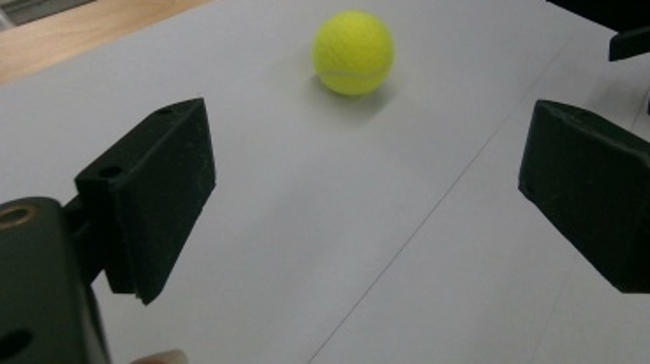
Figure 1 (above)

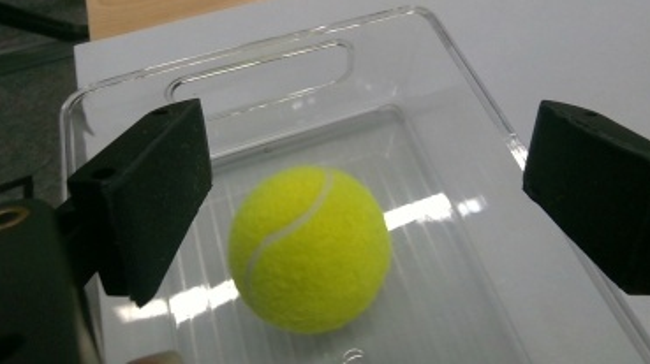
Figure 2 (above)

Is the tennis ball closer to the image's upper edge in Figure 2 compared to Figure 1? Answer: no
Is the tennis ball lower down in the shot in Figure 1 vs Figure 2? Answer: no
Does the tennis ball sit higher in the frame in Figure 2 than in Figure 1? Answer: no
